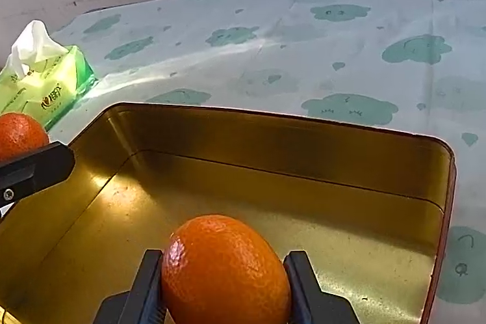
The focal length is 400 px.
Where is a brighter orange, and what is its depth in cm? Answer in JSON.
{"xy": [225, 282], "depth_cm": 9.7}
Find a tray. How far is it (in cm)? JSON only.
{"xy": [358, 198], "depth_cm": 22.3}
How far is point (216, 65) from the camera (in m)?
0.393
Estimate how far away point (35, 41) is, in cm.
37.4
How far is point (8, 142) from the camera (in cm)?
16.5
